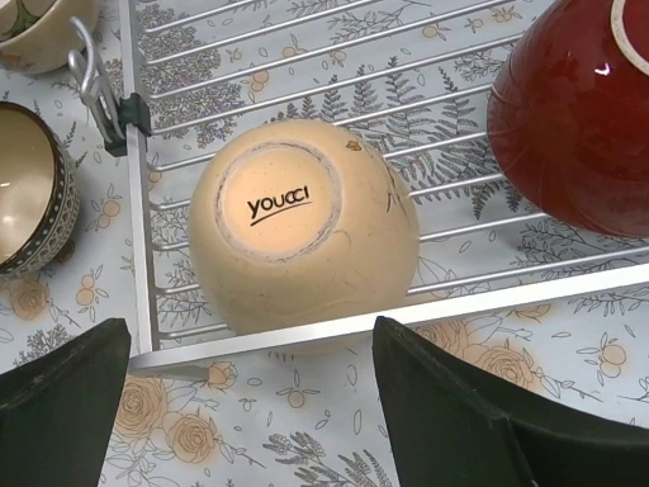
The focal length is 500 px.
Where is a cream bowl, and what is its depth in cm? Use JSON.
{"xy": [306, 231], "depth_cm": 18.2}
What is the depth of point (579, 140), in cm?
18.9
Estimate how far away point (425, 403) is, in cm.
10.4
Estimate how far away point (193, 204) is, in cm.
20.6
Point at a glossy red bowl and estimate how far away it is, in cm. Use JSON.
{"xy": [573, 110], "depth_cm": 18.7}
